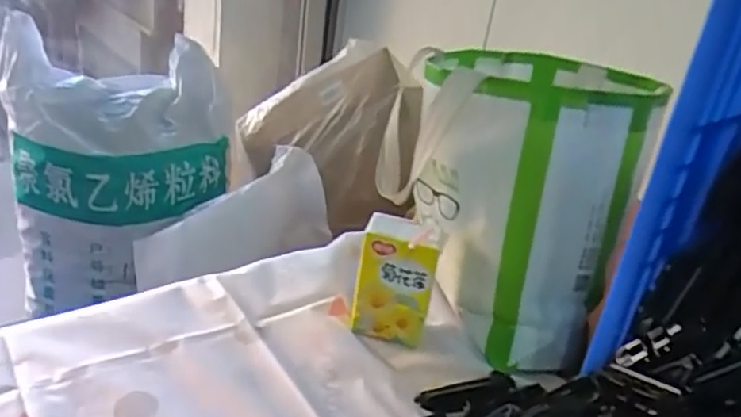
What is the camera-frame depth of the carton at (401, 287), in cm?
57.0
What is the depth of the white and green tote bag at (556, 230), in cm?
59.1
